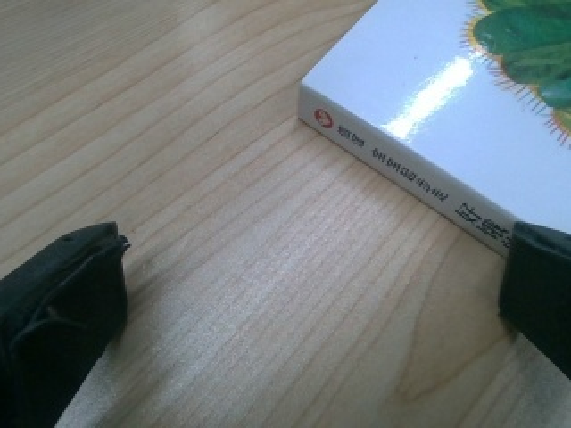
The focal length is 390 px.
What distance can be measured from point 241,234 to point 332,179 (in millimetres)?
31

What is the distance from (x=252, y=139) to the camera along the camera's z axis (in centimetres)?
11.9

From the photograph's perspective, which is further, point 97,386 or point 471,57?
point 471,57

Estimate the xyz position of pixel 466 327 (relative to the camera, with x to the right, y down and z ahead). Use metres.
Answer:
(0.045, 0.028, 0.097)

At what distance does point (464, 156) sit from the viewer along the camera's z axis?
10.1 cm

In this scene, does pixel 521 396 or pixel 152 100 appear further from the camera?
pixel 152 100

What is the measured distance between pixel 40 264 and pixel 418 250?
0.287 feet

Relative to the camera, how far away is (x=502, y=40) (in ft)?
0.389

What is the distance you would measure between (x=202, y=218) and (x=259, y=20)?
0.083 meters

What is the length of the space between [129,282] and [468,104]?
0.103 meters

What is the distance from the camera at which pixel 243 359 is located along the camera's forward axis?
0.091 meters

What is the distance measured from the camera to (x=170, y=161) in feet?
0.378

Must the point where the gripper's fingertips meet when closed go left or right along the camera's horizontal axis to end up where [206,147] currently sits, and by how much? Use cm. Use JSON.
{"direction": "left", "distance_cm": 3.0}

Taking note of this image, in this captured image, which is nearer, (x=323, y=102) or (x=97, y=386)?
(x=97, y=386)

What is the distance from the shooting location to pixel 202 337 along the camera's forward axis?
3.67 inches

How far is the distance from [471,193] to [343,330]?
0.047 m

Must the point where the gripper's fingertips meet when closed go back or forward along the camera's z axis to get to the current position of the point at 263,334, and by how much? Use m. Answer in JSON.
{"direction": "back", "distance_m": 0.019}

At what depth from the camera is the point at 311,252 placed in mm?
104

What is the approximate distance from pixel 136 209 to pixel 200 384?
50 mm

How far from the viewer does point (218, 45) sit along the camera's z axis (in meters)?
0.137

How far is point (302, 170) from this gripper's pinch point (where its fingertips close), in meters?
0.020

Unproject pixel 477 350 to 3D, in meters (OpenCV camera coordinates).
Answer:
(0.046, 0.033, 0.094)

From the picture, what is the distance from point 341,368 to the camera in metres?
0.092

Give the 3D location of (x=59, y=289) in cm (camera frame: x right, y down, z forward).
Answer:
(-3.6, 1.2, 6.0)

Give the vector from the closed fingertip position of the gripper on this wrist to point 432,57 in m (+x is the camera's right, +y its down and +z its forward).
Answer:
(0.038, -0.053, 0.001)
